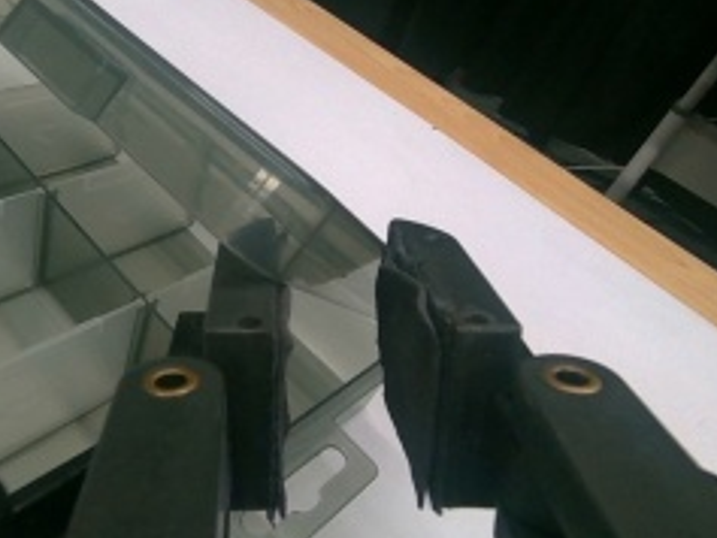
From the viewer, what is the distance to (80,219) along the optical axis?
0.20m

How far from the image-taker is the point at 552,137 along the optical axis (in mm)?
2074

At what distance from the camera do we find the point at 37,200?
0.18 metres

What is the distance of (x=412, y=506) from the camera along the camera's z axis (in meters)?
0.20

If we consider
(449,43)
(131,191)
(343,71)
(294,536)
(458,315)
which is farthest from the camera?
(449,43)

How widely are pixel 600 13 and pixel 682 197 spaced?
0.56 m

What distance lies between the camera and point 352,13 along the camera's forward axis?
4.878 ft

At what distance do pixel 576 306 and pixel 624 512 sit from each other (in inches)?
10.39

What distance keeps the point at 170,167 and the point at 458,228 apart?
0.780 feet

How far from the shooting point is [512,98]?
6.820 ft

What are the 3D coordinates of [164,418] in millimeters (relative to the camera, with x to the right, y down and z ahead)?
(-19, 14, 62)

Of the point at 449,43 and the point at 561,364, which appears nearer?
the point at 561,364

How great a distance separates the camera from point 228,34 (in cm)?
38.1

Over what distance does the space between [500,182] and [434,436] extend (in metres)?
0.30

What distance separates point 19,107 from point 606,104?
6.494 feet

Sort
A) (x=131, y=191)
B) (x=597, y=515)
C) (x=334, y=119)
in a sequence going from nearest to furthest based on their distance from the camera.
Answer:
(x=597, y=515)
(x=131, y=191)
(x=334, y=119)

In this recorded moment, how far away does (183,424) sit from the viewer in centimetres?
6.1

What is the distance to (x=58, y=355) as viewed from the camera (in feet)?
0.49

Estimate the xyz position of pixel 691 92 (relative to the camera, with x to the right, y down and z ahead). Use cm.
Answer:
(68.5, -37.0, 143.7)

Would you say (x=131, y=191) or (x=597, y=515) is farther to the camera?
(x=131, y=191)

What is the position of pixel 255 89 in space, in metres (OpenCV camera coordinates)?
(-0.055, -0.097, 0.345)

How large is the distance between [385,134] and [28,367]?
0.25m

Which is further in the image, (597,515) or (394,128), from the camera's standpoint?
(394,128)
